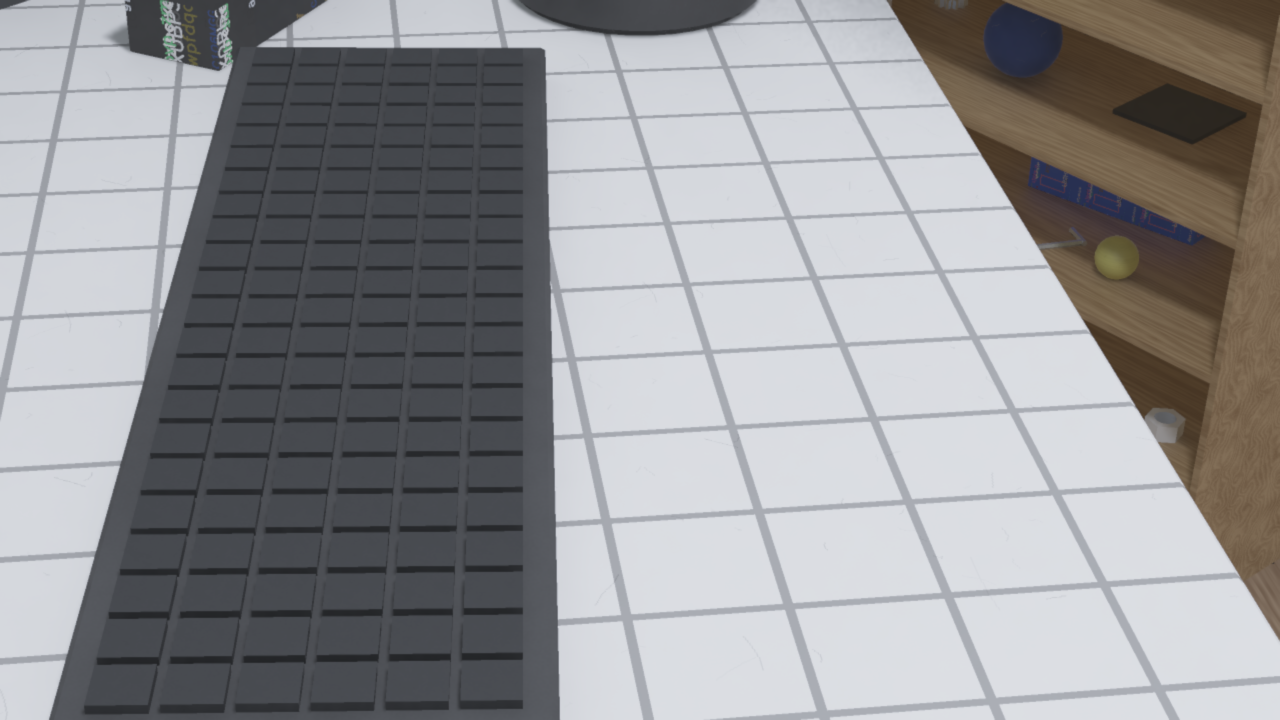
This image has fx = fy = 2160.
What's the z-distance of the keyboard located at [344, 411] from the camera? Answer in a sentence.
Answer:
The keyboard located at [344, 411] is at a depth of 67.2 centimeters.
checking depth order, point [403, 332] or point [185, 697] nearer the camera? Answer in a sentence.
Answer:
Of point [403, 332] and point [185, 697], the one in front from the camera's view is point [185, 697].
Need depth of point [379, 181] from the camera. Answer in a sentence.
Answer:
Relative to the camera, point [379, 181] sits at a depth of 79.9 centimeters.
What's the depth of point [173, 287] in this frame? Answer in a sentence.
Answer:
The camera is separated from point [173, 287] by 73.5 centimeters.
Which of point [1120, 311] and point [452, 627] is at the front, depth-wise? Answer in a sentence.
Answer:
Of point [1120, 311] and point [452, 627], the lower depth value goes to point [452, 627].
Judging from the image, how far is point [185, 697] from point [379, 181]? Answer in a sentence.
Answer:
As the crow flies, point [185, 697] to point [379, 181] is 29.1 centimeters.
